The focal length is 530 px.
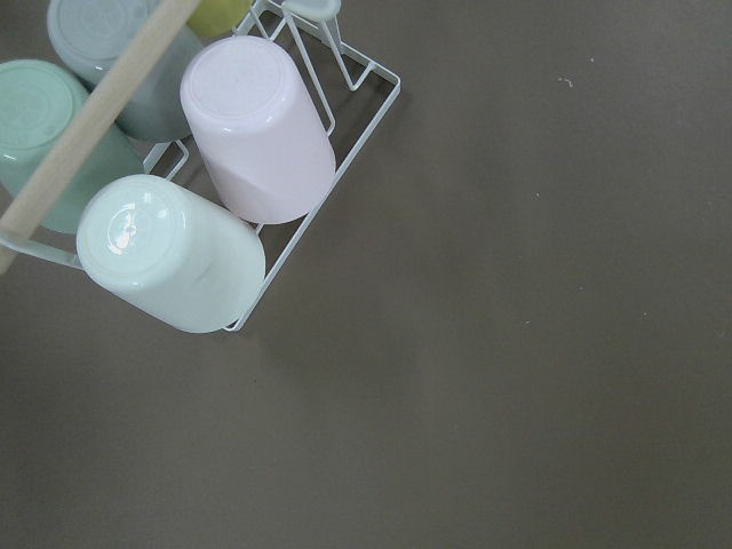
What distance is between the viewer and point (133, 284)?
9.21 inches

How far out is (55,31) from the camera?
0.250 meters

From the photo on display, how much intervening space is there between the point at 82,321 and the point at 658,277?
0.416 meters

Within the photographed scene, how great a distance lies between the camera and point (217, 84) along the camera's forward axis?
246 mm

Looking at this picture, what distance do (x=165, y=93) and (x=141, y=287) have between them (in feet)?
0.364

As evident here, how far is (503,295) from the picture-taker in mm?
379

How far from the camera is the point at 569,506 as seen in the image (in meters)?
0.361

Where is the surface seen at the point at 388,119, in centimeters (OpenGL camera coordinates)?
(1.6, 11.8, -39.8)

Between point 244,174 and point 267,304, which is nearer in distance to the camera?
point 244,174

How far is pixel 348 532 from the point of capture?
1.197 feet

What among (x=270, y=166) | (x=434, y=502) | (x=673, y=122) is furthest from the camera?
(x=673, y=122)

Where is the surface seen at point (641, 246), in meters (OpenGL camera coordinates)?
(0.196, 0.022, -0.379)

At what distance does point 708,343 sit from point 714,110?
0.171 m

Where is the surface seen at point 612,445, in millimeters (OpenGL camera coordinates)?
(168, -115, -364)

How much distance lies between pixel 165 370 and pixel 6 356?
4.73 inches

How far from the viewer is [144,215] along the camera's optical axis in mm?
237

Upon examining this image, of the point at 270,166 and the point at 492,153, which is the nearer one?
the point at 270,166

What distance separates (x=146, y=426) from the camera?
14.93 inches

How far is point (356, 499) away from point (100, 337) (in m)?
0.218

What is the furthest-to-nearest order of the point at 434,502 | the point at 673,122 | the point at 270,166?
the point at 673,122 > the point at 434,502 > the point at 270,166

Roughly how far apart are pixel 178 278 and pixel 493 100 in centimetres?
27.1

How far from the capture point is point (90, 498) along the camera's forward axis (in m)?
0.375
